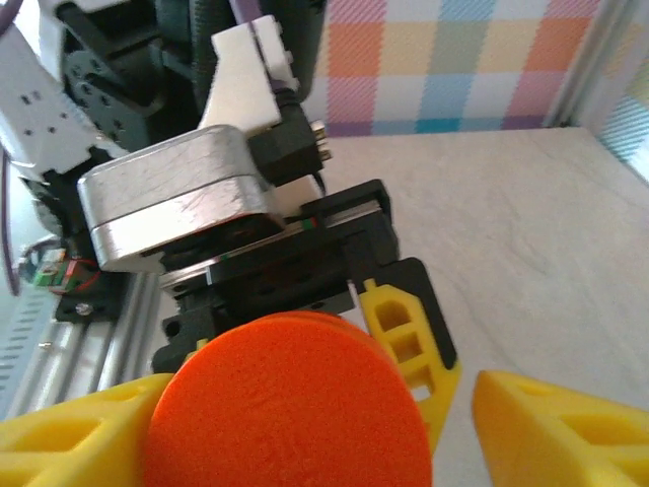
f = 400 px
Query: Along the viewing direction, how far away is the spot at pixel (630, 71)?
Result: About 63.5 centimeters.
Query: depth of the cap at (290, 406)
Result: About 6.7 centimeters.
Query: Depth reading at the spot at pixel (17, 330)?
Result: About 42.9 centimeters.
Query: Estimate depth: the spot at pixel (576, 98).
Result: About 73.4 centimeters.
Query: Given 40 centimeters, is the spot at pixel (534, 146) nearer the camera than that?
Result: No.
